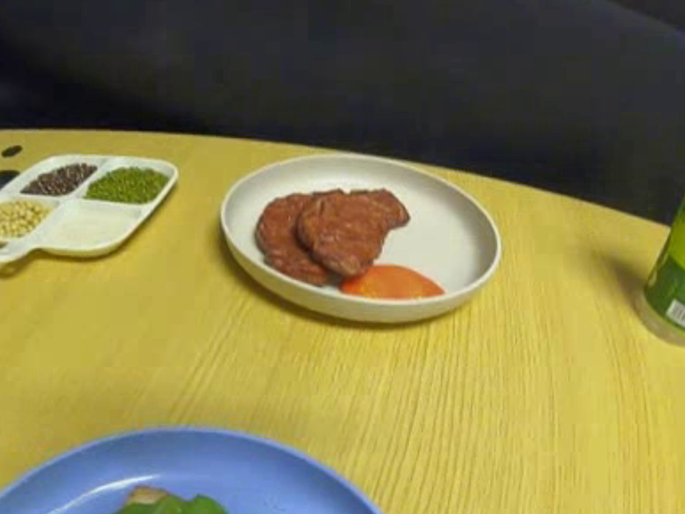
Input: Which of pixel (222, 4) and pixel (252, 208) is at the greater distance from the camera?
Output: Pixel (222, 4)
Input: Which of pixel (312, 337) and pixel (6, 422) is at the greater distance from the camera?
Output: Pixel (312, 337)
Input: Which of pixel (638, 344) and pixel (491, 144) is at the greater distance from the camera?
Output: Pixel (491, 144)
